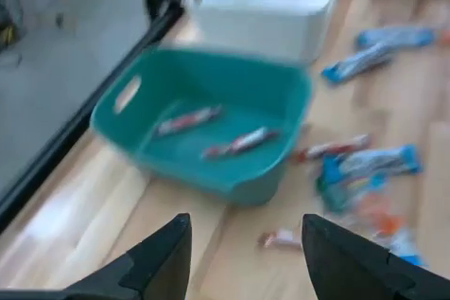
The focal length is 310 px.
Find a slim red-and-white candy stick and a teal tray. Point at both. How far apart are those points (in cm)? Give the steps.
Slim red-and-white candy stick: pixel (199, 116), depth ≈ 37.5 cm
Teal tray: pixel (181, 80), depth ≈ 38.4 cm
Gap across the image ≈ 5.3 cm
Depth gap = 38.4 - 37.5 = 0.9 cm
Distance = √(gap across the image² + depth gap²) = √(5.3² + 0.9²) = 5.4 cm
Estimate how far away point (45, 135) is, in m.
1.682
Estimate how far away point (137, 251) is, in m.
0.075
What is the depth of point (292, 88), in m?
0.317
